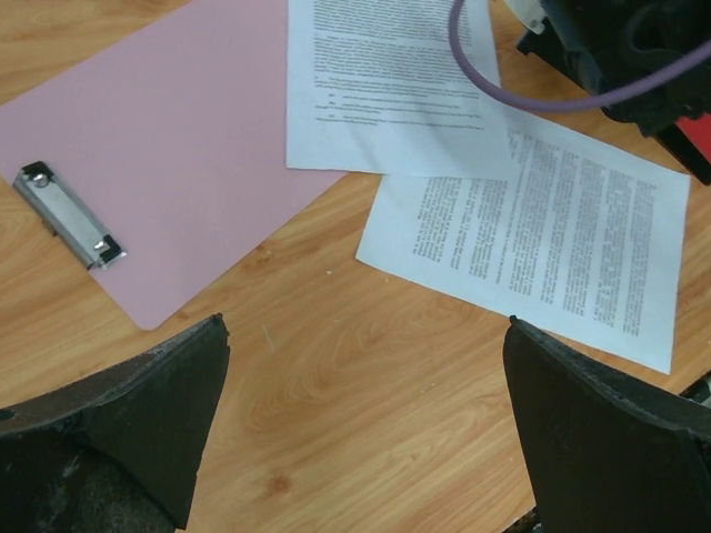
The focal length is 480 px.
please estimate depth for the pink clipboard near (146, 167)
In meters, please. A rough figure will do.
0.39 meters
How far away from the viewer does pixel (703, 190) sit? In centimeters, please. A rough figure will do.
48 centimeters
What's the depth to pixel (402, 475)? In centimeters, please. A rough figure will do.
35 centimeters
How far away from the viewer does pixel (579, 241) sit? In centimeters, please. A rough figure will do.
44 centimeters
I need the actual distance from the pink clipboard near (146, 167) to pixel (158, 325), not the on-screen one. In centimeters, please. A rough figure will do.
13 centimeters
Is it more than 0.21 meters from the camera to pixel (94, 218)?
Yes
